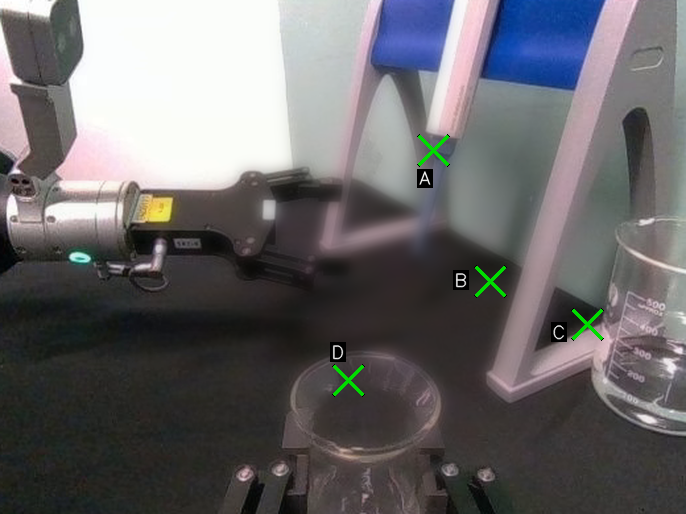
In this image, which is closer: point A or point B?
Point A
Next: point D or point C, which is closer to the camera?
Point D
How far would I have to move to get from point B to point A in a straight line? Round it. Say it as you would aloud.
Eighteen centimetres
